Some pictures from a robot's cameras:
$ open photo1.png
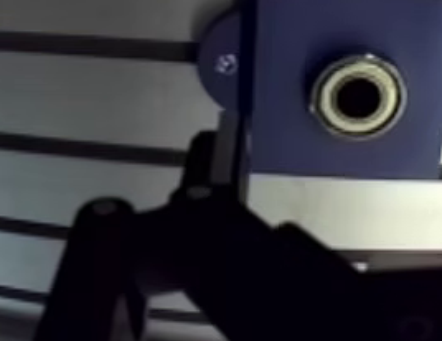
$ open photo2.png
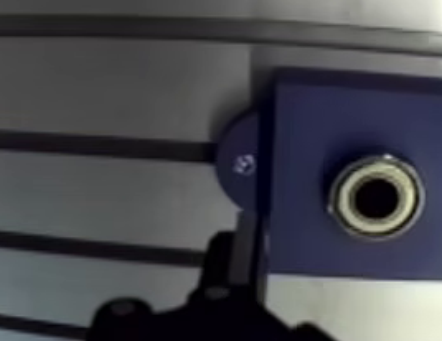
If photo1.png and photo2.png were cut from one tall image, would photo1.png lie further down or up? down
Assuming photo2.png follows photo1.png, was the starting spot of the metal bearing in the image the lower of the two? no
